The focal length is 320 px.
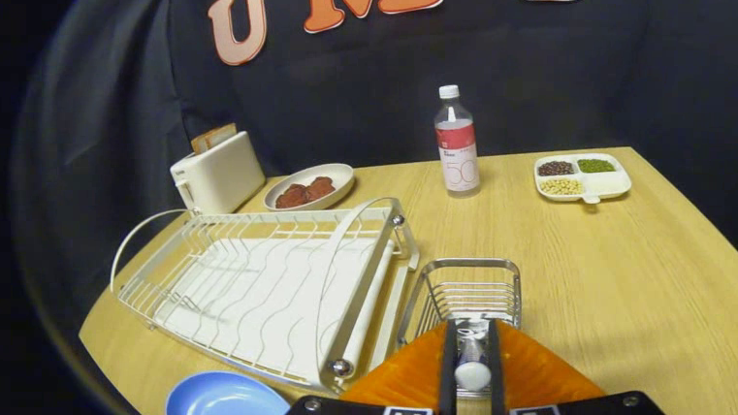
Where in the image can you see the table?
(664,299)

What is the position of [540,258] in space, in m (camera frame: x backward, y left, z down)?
(-0.298, -0.178, 0.065)

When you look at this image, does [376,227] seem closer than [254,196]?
Yes

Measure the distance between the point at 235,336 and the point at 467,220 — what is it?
34.2 centimetres

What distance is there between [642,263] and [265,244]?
1.632ft

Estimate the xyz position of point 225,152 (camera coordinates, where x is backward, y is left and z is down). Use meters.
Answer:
(-0.638, 0.323, -0.127)

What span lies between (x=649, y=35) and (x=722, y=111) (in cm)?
27.7

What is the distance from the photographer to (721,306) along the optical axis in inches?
5.32

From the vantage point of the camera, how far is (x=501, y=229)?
14.45 inches

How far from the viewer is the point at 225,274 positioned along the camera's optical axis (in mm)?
429

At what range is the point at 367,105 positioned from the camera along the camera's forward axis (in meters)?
0.693

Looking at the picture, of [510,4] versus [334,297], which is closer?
[334,297]

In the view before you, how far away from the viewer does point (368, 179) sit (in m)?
0.639

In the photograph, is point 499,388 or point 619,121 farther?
point 619,121

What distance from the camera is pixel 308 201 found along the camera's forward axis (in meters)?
0.584

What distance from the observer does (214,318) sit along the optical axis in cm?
34.6

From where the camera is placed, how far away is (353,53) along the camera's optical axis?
0.637 m

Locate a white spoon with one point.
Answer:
(471, 368)

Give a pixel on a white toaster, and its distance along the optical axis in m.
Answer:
(216, 171), 0.612 m

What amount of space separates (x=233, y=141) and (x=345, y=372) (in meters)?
0.629
